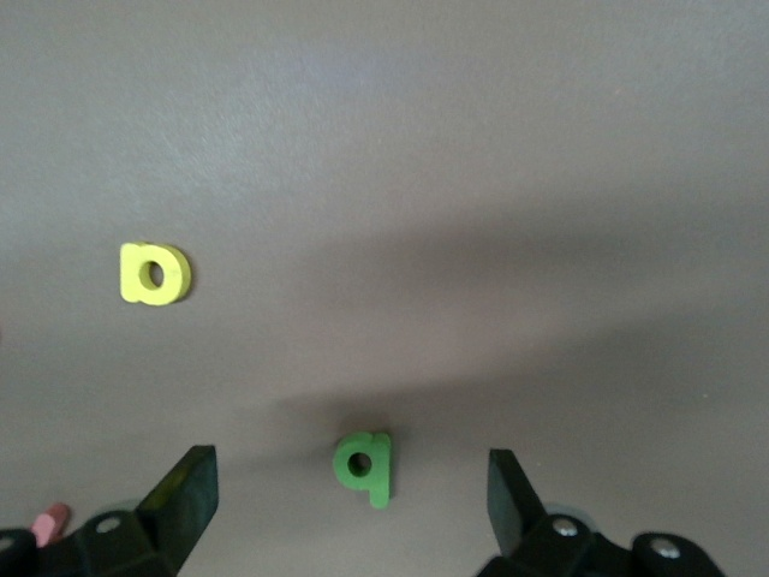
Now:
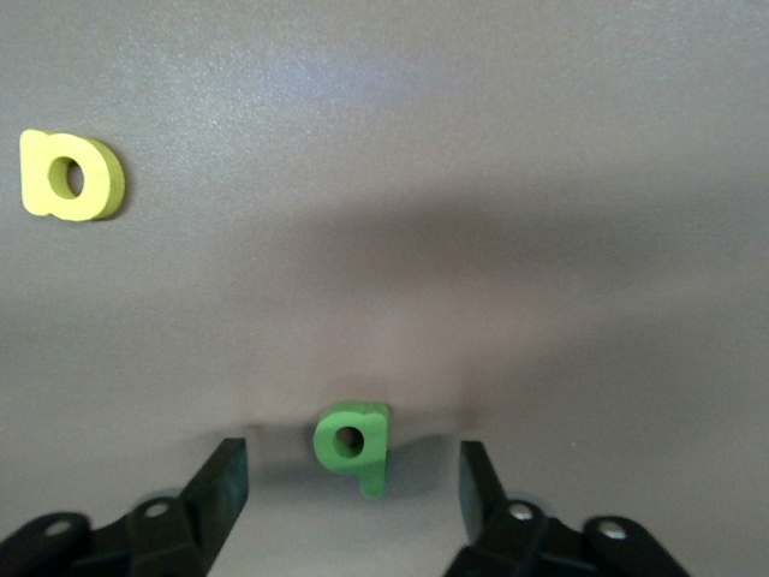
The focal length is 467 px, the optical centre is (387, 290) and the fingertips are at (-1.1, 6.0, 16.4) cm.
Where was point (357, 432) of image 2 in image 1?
[366, 456]
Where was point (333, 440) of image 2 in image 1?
[348, 463]
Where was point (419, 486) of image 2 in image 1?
[422, 494]
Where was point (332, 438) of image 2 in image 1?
[347, 462]
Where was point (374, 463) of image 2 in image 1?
[380, 479]
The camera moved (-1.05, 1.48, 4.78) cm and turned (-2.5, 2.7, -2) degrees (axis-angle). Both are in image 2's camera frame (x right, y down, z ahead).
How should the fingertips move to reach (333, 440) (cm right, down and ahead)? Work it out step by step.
Same point in image 1: (348, 463)
Lens distortion: small
With the camera's turn undone = (348, 463) rotated by (2.5, -2.7, 2) degrees = (321, 439)
Shift in x = 321 − 333 = -12 px
Pixels from centre = 321 − 387 = -66 px
Depth = (focal length × move right − pixels from centre × move ahead) ÷ shift = (467 × (-1.05) − (-66) × 4.78) ÷ (-12) = (-490.35 − (-315.48)) ÷ (-12) = -174.87 ÷ (-12) = 14.6 cm
Right of the camera = (x − centre x) × depth ÷ focal length = (333 − 387) × 14.6 ÷ 467 = -1.7 cm
Down from the camera = (y − centre y) × depth ÷ focal length = (440 − 290) × 14.6 ÷ 467 = 4.7 cm
Offset = (right, down, depth) − fingertips = (-1.7, 4.7, 14.6) − (-1.1, 6.0, 16.4) = (-0.6, -1.3, -1.8) cm
Between the fingers? maybe
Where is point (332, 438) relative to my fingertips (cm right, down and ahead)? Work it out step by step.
Same point in image 1: (347, 462)
Lens distortion: small
With the camera's turn undone = (347, 462) rotated by (2.5, -2.7, 2) degrees = (320, 438)
Shift in x = 320 − 332 = -12 px
Pixels from centre = 320 − 387 = -67 px
Depth = (focal length × move right − pixels from centre × move ahead) ÷ shift = (467 × (-1.05) − (-67) × 4.78) ÷ (-12) = (-490.35 − (-320.26)) ÷ (-12) = -170.09 ÷ (-12) = 14.2 cm
Right of the camera = (x − centre x) × depth ÷ focal length = (332 − 387) × 14.2 ÷ 467 = -1.7 cm
Down from the camera = (y − centre y) × depth ÷ focal length = (438 − 290) × 14.2 ÷ 467 = 4.5 cm
Offset = (right, down, depth) − fingertips = (-1.7, 4.5, 14.2) − (-1.1, 6.0, 16.4) = (-0.6, -1.5, -2.2) cm
Between the fingers? maybe
